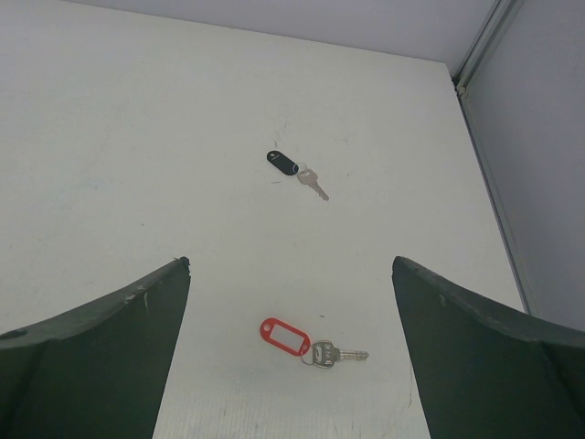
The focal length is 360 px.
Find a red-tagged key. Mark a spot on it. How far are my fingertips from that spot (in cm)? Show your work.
Where the fingertips would meet: pixel (290, 266), depth ≈ 14.9 cm
Red-tagged key: pixel (277, 333), depth ≈ 32.7 cm
Forward = object depth - fingertip depth = 32.7 - 14.9 = 17.8 cm
Right of the fingertips ≈ -1.3 cm
Down from the fingertips ≈ 8.2 cm
Total distance = √(forward² + right² + down²) = √(17.8² + (-1.3)² + 8.2²) = 19.6 cm
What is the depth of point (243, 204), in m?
0.411
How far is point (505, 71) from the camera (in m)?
0.557
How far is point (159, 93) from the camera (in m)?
0.504
